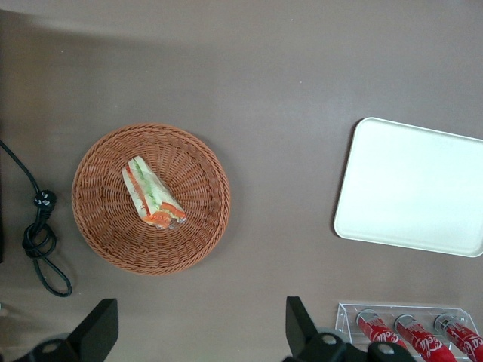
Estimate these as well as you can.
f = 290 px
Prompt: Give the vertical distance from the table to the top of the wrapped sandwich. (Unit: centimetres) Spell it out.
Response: Thirteen centimetres.

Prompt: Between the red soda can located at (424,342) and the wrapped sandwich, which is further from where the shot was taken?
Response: The red soda can.

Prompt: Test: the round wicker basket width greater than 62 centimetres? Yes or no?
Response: No.

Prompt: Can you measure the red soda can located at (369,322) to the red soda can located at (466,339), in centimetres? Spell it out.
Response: Nineteen centimetres.

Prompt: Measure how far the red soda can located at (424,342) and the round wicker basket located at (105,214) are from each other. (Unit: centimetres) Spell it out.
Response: Sixty-nine centimetres.

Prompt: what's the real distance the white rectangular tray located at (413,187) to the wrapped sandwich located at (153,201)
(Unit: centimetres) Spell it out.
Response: Fifty-five centimetres.

